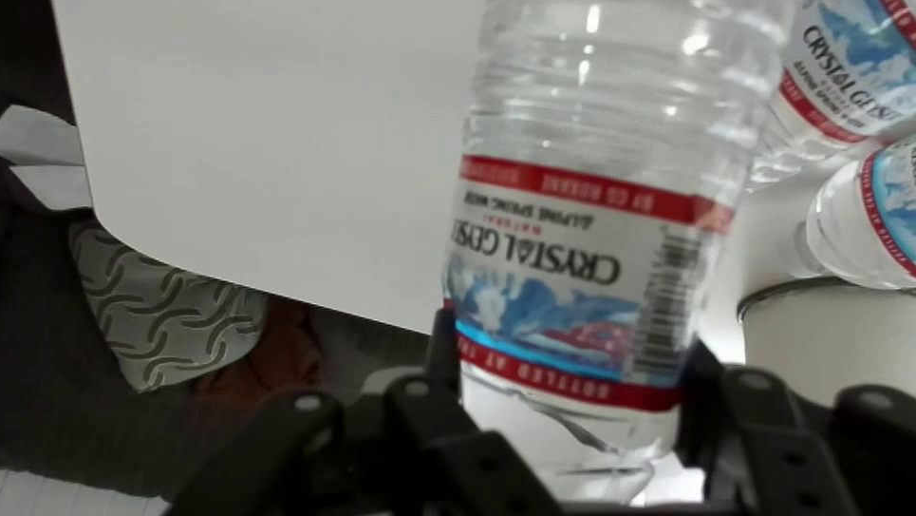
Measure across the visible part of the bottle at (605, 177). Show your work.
Real span ≈ 5.6 cm
Edges: (464, 138), (731, 213)
Span in pixels = √((731 − 464)² + (213 − 138)²) = 277 px
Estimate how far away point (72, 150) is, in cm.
124.7
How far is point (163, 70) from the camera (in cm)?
35.5
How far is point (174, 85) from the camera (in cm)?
36.5
